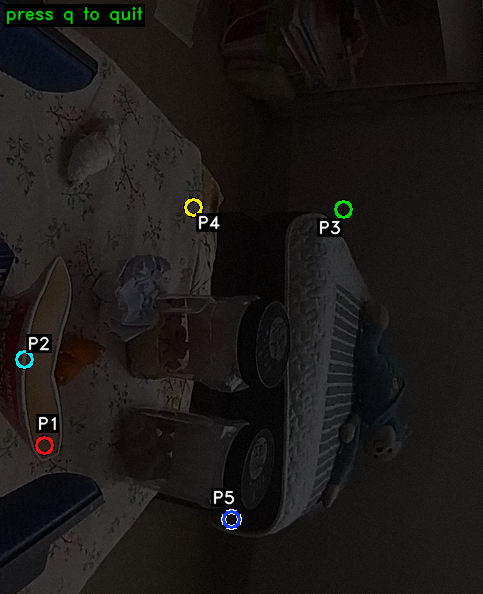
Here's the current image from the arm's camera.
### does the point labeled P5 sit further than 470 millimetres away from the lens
yes

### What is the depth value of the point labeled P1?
around 318 millimetres

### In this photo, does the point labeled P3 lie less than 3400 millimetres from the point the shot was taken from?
yes

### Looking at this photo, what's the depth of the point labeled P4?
around 626 millimetres

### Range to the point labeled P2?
around 300 millimetres

